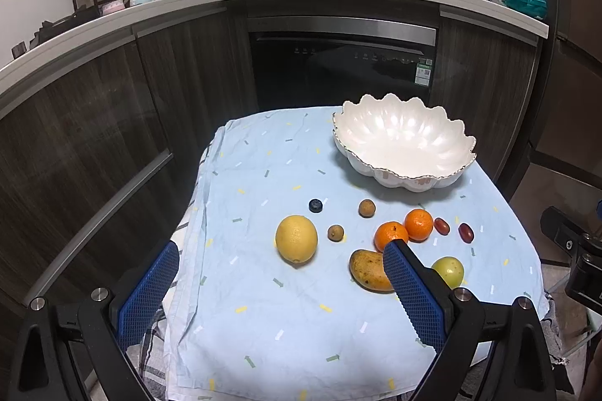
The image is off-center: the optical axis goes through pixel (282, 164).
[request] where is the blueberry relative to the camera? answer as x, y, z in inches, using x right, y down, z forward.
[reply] 2.1, 2.2, 15.1
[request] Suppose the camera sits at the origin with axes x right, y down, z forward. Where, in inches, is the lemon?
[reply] 0.8, 3.3, 11.7
